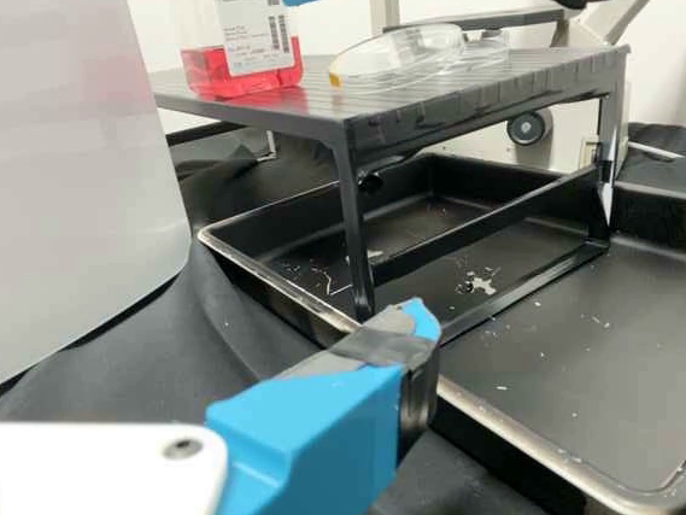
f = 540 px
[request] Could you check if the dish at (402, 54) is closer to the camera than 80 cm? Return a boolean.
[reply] true
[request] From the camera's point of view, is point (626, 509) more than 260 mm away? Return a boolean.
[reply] false
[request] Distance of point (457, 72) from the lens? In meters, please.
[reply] 0.346 m
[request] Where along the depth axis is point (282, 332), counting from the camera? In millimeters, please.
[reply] 386 mm
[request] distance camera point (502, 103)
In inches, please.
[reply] 12.4 in
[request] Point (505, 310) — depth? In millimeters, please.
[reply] 379 mm
